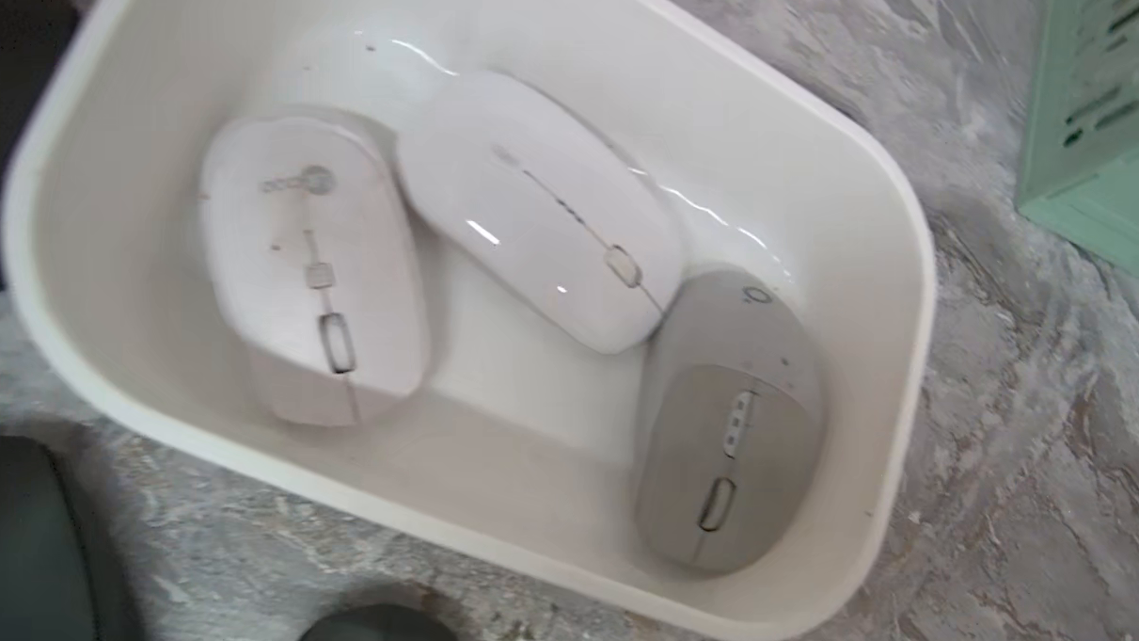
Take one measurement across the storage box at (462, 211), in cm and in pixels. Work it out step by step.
Actual size ≈ 25.2 cm
Edge pixels: (62, 65), (921, 380)
Size in pixels = √((921 − 62)² + (380 − 65)²) = 915 px
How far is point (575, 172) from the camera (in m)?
0.224
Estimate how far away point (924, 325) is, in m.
0.220
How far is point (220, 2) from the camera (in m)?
0.182
